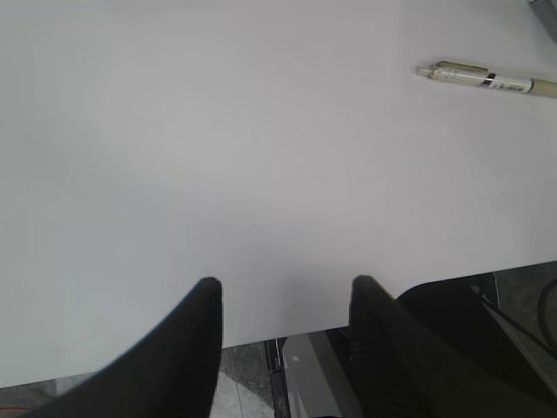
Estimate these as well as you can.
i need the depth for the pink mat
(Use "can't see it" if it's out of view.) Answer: can't see it
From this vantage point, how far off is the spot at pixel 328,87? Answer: 0.347 m
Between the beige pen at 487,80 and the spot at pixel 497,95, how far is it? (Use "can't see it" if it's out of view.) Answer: 0.019 m
